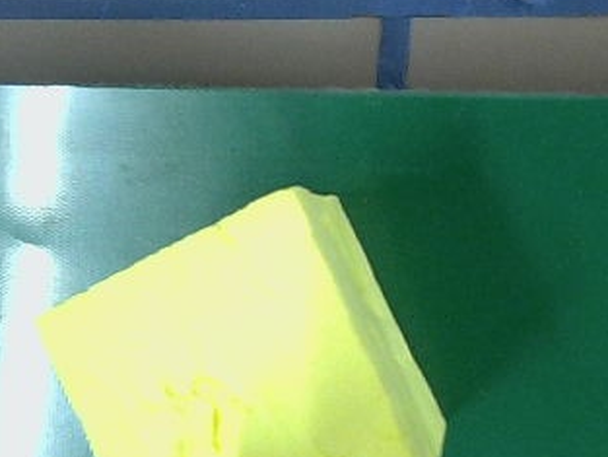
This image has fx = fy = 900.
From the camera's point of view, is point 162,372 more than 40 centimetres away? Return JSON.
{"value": false}
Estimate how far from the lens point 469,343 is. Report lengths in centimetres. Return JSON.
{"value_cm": 21.7}
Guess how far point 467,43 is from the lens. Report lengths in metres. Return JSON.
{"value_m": 0.288}
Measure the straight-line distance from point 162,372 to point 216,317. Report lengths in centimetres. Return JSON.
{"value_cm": 1.5}
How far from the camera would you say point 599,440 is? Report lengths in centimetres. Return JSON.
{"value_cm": 21.1}
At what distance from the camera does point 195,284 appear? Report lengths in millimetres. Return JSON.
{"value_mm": 167}
